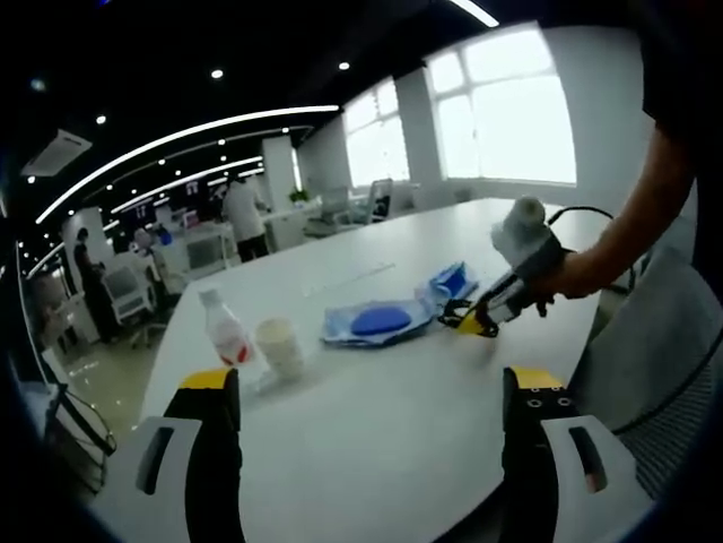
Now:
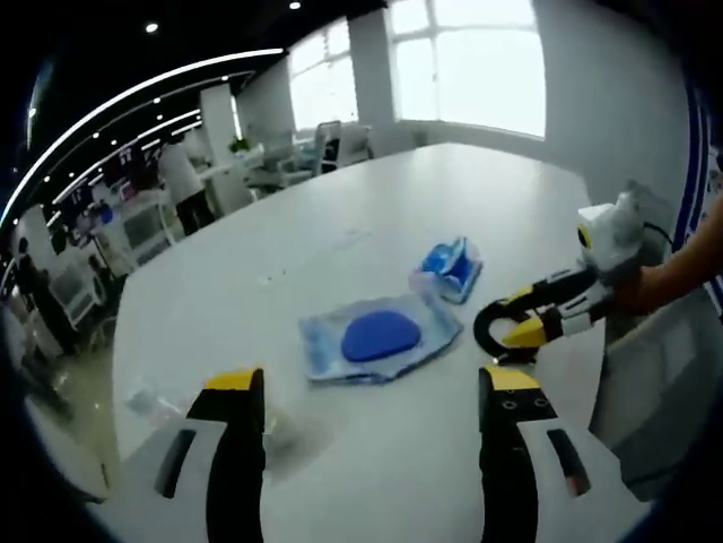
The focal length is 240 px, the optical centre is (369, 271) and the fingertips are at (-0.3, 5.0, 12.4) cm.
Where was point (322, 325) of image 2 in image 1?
[341, 312]
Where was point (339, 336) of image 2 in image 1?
[351, 319]
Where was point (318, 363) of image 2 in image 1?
[331, 331]
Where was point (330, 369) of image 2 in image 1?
[338, 335]
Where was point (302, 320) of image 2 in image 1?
[327, 309]
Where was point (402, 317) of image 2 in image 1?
[400, 310]
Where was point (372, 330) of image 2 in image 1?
[375, 317]
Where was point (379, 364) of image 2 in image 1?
[374, 336]
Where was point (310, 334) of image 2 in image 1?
[331, 315]
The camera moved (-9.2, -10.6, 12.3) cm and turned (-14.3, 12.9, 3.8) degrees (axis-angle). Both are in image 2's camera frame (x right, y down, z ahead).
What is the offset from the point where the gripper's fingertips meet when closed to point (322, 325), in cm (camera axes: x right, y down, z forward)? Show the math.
Match in image 1: (341, 312)
Lens distortion: small
With the camera's turn undone = (341, 312) rotated by (14.3, -12.9, -3.8) degrees = (285, 256)
Disparity in y = 256 − 325 = -69 px
Pixels from centre = 256 − 271 = -15 px
Depth = (focal length × move down − pixels from centre × move ahead) ÷ disparity = (240 × (-10.6) − (-15) × 12.3) ÷ (-69) = (-2544 − (-184.5)) ÷ (-69) = -2359.5 ÷ (-69) = 34.2 cm
Right of the camera ≈ -7.0 cm
Down from the camera ≈ 7.9 cm
Offset = (right, down, depth) − fingertips = (-7.0, 7.9, 34.2) − (-0.3, 5.0, 12.4) = (-6.7, 2.9, 21.8) cm
Would closing now pinch that exact spot? no
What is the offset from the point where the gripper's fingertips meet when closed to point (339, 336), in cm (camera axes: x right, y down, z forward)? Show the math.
Match in image 1: (351, 319)
Lens distortion: small
With the camera's turn undone = (351, 319) rotated by (14.3, -12.9, -3.8) degrees = (297, 262)
Disparity in y = 262 − 336 = -74 px
Pixels from centre = 262 − 271 = -9 px
Depth = (focal length × move down − pixels from centre × move ahead) ÷ disparity = (240 × (-10.6) − (-9) × 12.3) ÷ (-74) = (-2544 − (-110.7)) ÷ (-74) = -2433.3 ÷ (-74) = 32.9 cm
Right of the camera ≈ -4.3 cm
Down from the camera ≈ 9.2 cm
Offset = (right, down, depth) − fingertips = (-4.3, 9.2, 32.9) − (-0.3, 5.0, 12.4) = (-4.0, 4.2, 20.5) cm
Would closing now pinch that exact spot? no
